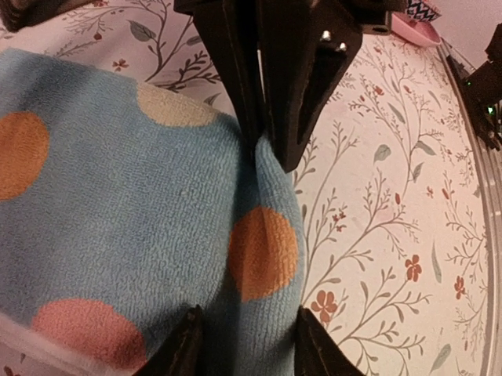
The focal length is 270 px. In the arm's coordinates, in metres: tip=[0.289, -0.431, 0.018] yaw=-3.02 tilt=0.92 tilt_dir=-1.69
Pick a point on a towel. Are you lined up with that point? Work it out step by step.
Towel: pixel (142, 215)
Spot straight below the gripper: (249, 319)
Offset right in the image: about -0.044 m
Offset up in the image: about 0.038 m
Image right, in the arm's axes = (cos(yaw), sin(yaw)) = (cos(-3.02), sin(-3.02)) = (-0.993, -0.121)
Image up, in the arm's axes = (-sin(yaw), cos(yaw)) = (0.121, -0.993)
Move = offset right * image right + offset up * image up = -0.044 * (-0.993, -0.121) + 0.038 * (0.121, -0.993) = (0.048, -0.032) m
New position = tip + move = (0.289, -0.431) + (0.048, -0.032) = (0.337, -0.463) m
Length of the move = sqrt(0.048^2 + (-0.032)^2) = 0.058 m
Lined up (within 0.02 m)? 0.058 >= 0.02, so no
